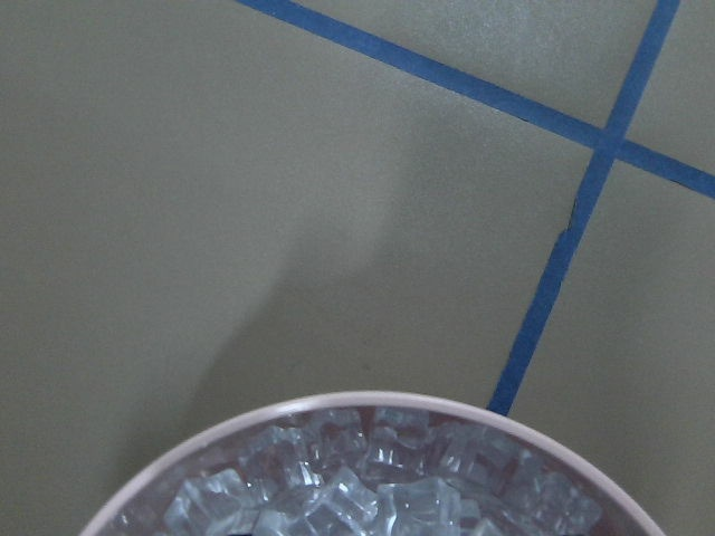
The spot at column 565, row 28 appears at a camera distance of 243 mm.
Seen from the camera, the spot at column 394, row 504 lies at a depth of 182 mm.
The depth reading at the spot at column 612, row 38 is 243 mm.
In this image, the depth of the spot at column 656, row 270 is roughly 239 mm.
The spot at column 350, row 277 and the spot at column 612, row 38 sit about 167 mm from each other.
